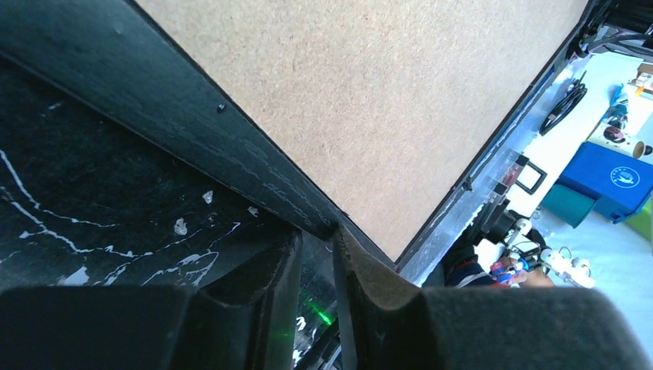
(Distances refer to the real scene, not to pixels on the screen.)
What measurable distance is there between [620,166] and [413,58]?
2.884 m

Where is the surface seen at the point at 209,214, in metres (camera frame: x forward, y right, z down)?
(0.104, -0.035, 0.008)

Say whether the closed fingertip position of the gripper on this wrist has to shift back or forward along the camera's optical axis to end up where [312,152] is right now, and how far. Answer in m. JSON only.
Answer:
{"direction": "back", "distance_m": 0.038}

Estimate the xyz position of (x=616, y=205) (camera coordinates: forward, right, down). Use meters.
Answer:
(2.156, 1.941, 0.112)

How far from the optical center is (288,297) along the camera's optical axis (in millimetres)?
104

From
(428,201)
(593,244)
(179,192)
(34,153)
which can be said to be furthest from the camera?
(593,244)

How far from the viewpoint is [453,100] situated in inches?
7.43

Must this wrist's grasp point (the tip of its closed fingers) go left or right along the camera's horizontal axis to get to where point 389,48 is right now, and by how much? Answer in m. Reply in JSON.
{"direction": "right", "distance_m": 0.025}

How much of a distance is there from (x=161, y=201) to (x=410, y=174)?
0.505 feet

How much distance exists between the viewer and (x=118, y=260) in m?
0.087

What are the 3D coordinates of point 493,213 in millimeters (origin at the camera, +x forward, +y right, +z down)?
(1082, 567, 81)

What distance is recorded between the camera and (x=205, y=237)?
0.357 ft

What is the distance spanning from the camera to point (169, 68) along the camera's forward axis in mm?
56

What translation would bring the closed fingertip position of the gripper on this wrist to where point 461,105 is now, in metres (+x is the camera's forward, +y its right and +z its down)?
(0.057, 0.090, -0.069)

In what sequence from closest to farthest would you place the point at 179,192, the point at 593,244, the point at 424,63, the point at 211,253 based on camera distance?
the point at 179,192
the point at 211,253
the point at 424,63
the point at 593,244

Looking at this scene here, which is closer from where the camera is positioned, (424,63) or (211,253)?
(211,253)

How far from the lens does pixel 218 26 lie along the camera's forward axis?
0.207ft

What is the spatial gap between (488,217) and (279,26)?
3.644ft

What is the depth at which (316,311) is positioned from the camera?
254 millimetres

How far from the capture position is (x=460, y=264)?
120.2 cm

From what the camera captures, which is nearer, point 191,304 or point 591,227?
point 191,304

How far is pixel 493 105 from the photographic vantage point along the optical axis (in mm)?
273

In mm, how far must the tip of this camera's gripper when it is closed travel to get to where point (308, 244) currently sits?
21

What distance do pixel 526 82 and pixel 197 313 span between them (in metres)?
0.360

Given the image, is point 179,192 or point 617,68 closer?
point 179,192

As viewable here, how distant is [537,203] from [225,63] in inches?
100.07

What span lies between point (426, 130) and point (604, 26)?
565 mm
